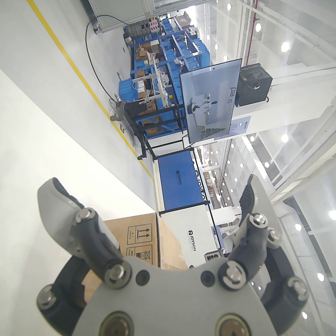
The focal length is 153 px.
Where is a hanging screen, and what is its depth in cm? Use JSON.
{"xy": [210, 98], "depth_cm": 233.7}
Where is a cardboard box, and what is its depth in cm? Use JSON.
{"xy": [140, 236], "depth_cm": 27.9}
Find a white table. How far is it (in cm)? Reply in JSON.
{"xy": [30, 143], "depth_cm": 23.0}
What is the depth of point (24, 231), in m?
0.188
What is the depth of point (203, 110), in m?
2.502
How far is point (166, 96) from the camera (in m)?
2.521
